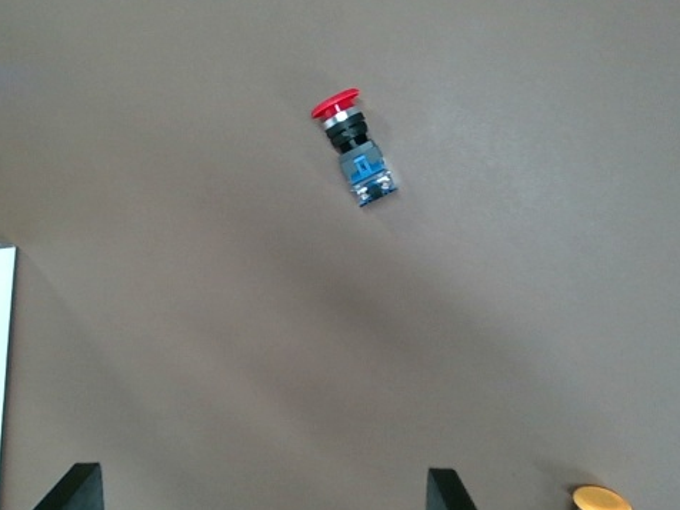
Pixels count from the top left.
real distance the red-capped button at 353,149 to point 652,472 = 33 cm
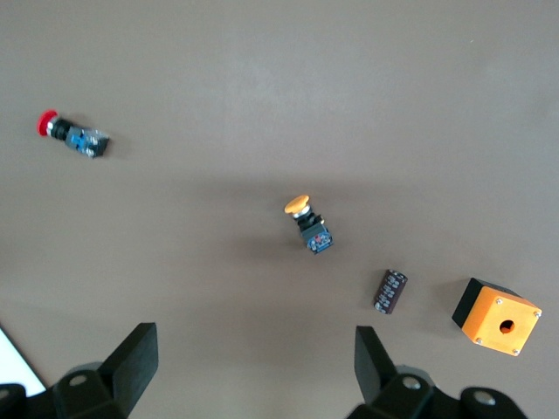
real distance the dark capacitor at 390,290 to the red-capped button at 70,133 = 49 cm
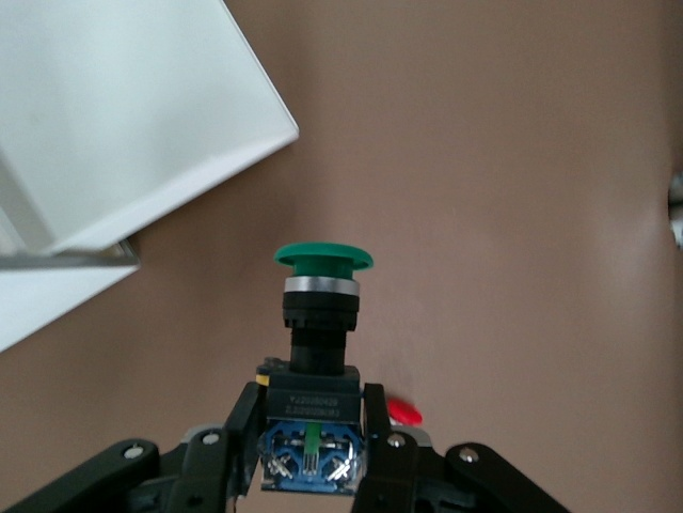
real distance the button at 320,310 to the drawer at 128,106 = 31 cm
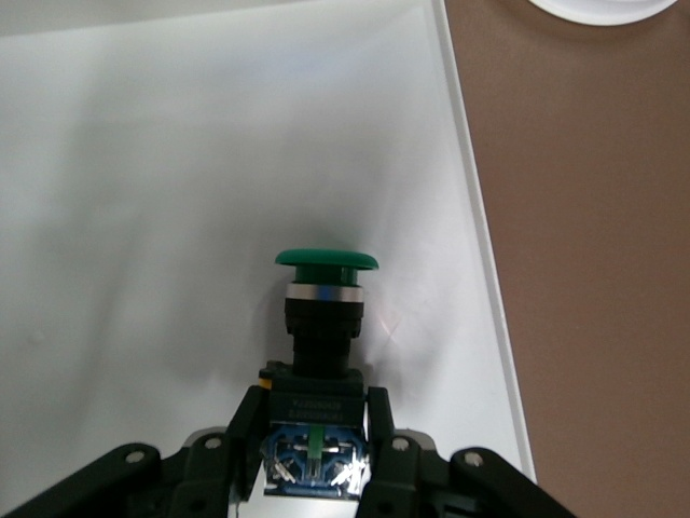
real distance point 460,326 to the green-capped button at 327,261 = 7 cm
